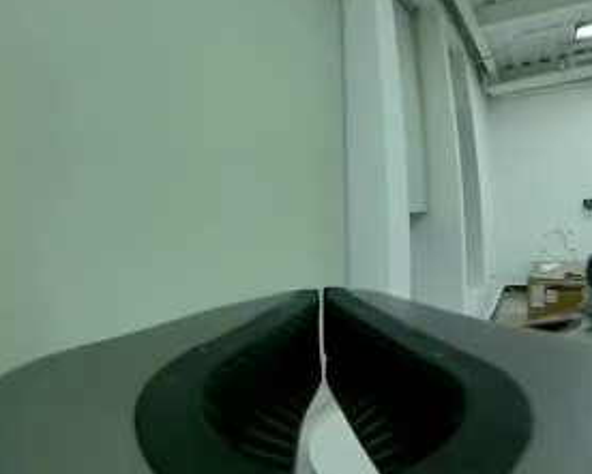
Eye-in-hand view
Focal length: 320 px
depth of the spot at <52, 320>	0.48 m
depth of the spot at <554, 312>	1.92 m
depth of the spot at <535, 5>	1.75 m
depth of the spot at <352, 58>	1.08 m
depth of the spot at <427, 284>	1.88 m
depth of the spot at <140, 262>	0.60 m
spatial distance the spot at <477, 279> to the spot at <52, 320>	2.63 m
